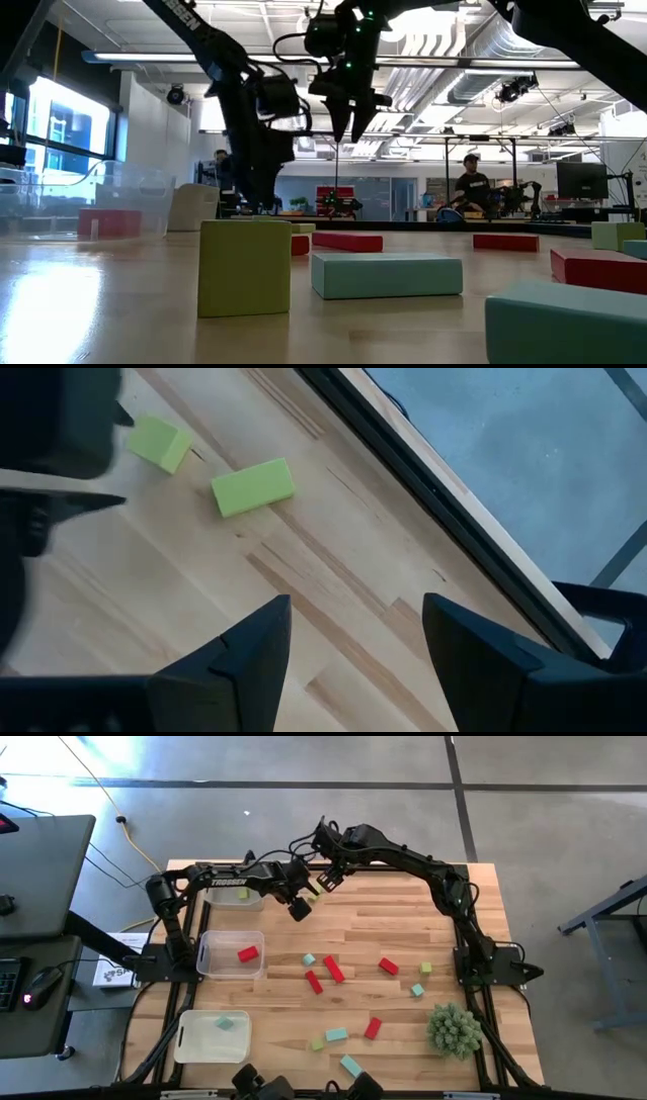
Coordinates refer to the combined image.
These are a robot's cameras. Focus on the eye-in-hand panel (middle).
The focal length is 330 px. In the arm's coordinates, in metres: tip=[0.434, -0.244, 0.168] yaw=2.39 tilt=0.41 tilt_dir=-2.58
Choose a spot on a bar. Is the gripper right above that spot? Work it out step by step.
Bar: pixel (253, 488)
Where the gripper would land: (320, 581)
Gap right in the picture ~ -0.055 m
Gap up in the picture ~ 0.073 m
Picture right, in the arm's axes = (cos(yaw), sin(yaw)) = (cos(2.39), sin(2.39)) = (-0.731, 0.683)
Picture up, in the arm's axes = (-sin(yaw), cos(yaw)) = (-0.683, -0.731)
Move = gap right * picture right + gap up * picture up = -0.055 * (-0.731, 0.683) + 0.073 * (-0.683, -0.731) = (-0.010, -0.091) m
Target = tip + move = (0.434, -0.244) + (-0.010, -0.091) = (0.424, -0.335) m
Distance to move = sqrt((-0.010)**2 + (-0.091)**2) = 0.092 m
Lined up (within 0.02 m)? 0.092 >= 0.02, so no
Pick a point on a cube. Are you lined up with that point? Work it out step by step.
Cube: pixel (160, 441)
Where the gripper would land: (320, 581)
Gap right in the picture ~ -0.118 m
Gap up in the picture ~ 0.101 m
Picture right, in the arm's axes = (cos(yaw), sin(yaw)) = (cos(2.39), sin(2.39)) = (-0.731, 0.683)
Picture up, in the arm's axes = (-sin(yaw), cos(yaw)) = (-0.683, -0.731)
Move = gap right * picture right + gap up * picture up = -0.118 * (-0.731, 0.683) + 0.101 * (-0.683, -0.731) = (0.017, -0.154) m
Target = tip + move = (0.434, -0.244) + (0.017, -0.154) = (0.451, -0.398) m
Distance to move = sqrt(0.017**2 + (-0.154)**2) = 0.155 m
Lined up (within 0.02 m)? 0.155 >= 0.02, so no
